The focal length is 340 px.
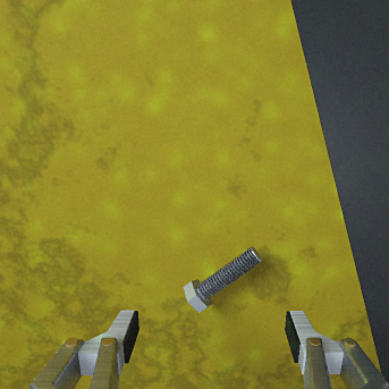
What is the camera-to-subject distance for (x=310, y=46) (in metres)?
0.178

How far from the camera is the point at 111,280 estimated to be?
0.227 meters

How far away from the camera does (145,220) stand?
0.699ft

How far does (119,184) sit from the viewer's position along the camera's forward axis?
0.679ft

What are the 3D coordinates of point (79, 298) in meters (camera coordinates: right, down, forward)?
(-0.076, 0.070, 0.232)

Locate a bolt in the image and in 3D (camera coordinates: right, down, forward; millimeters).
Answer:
(220,279), at (16, 52, 207)

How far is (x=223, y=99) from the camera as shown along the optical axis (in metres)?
0.189

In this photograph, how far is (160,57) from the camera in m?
0.185

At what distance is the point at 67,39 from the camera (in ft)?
0.609

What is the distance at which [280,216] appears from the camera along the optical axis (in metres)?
0.207

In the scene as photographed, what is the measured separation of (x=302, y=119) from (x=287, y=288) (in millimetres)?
110

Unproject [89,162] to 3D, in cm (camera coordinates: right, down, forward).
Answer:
(-6.0, -1.8, 20.4)
